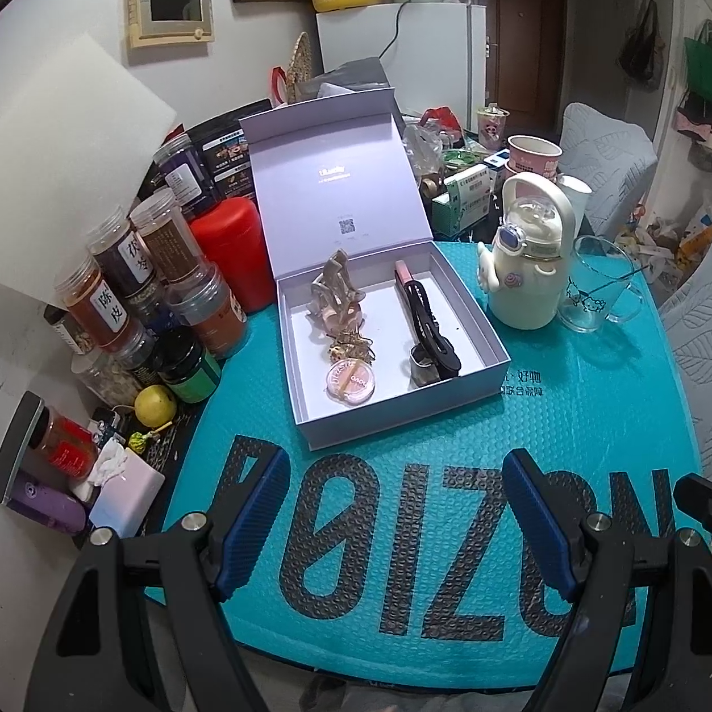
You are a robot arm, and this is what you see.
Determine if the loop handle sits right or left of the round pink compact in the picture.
right
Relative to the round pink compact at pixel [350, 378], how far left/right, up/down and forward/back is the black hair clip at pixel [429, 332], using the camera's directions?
0.085 m right, then 0.050 m up, then 0.035 m back
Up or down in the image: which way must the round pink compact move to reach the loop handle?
up
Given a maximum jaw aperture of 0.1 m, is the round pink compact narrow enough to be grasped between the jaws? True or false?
true
